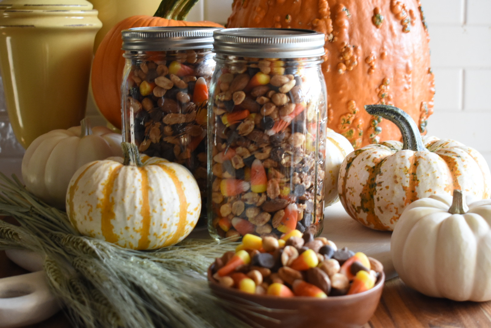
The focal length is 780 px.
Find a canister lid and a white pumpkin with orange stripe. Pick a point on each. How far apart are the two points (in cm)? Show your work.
Canister lid: pixel (269, 42), depth ≈ 61.1 cm
White pumpkin with orange stripe: pixel (134, 200), depth ≈ 62.2 cm
Gap in the image plane ≈ 16.3 cm
Depth gap = 62.2 - 61.1 = 1.1 cm
Distance = √(gap in the image plane² + depth gap²) = √(16.3² + 1.1²) = 16.3 cm
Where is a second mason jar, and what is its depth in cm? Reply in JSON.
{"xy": [266, 133], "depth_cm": 62.9}
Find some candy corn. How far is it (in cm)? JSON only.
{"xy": [307, 289], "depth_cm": 52.1}
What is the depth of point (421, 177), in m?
0.690
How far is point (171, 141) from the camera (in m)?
0.695
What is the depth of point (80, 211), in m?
0.629
